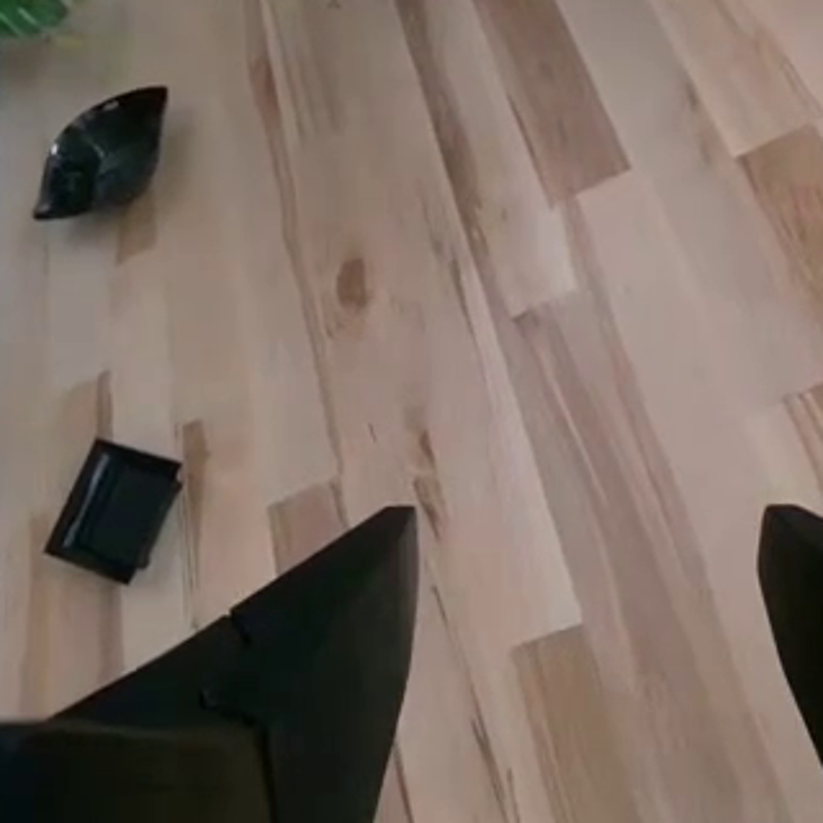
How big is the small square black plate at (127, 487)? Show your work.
Real span ≈ 6.0 cm
Edges: (90, 569), (141, 454)
Apparent span = √((141 - 90)² + (569 - 454)²) = 126 px
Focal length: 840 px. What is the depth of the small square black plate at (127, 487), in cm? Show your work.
Depth = focal length · real span / apparent span = 840 · 6.0 / 126 = 40.0 cm
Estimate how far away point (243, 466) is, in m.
0.41
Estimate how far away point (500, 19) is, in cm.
47.0
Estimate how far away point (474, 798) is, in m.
0.32
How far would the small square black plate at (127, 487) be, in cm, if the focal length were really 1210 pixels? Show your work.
Depth = focal length · real span / apparent span = 1210 · 6.0 / 126 = 57.6 cm
